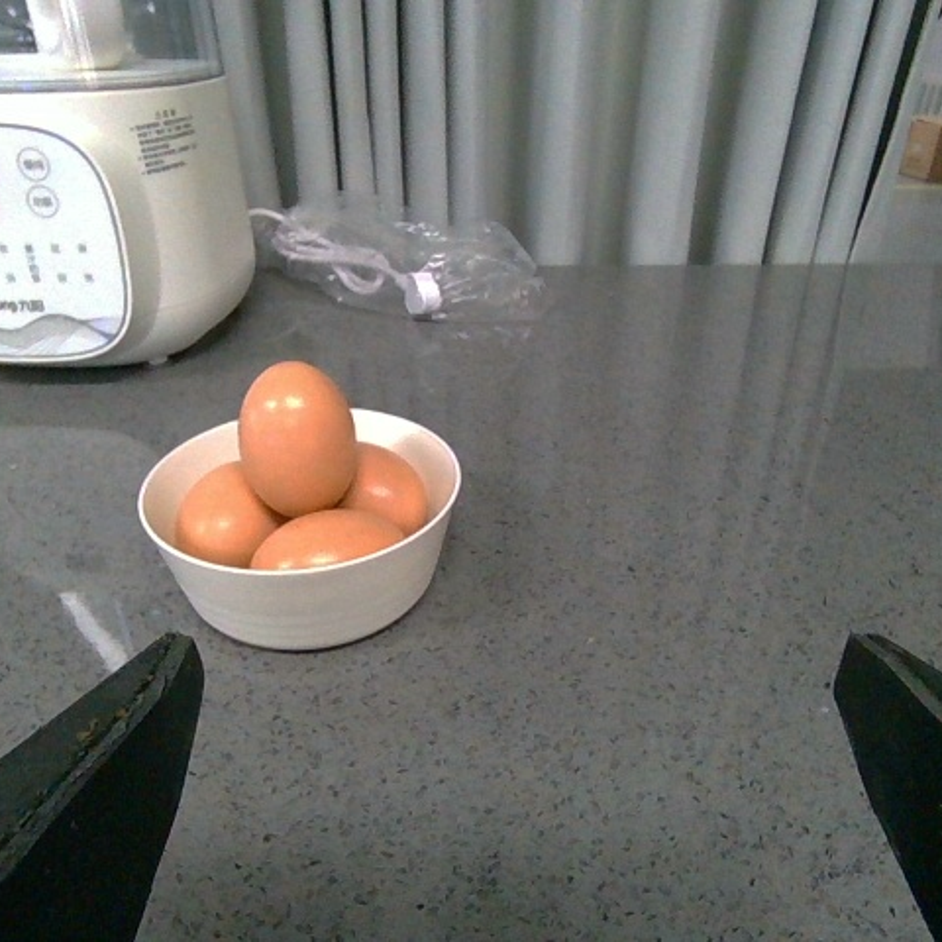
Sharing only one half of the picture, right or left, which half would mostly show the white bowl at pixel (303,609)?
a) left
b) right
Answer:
a
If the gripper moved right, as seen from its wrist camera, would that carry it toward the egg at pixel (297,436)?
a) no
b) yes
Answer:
a
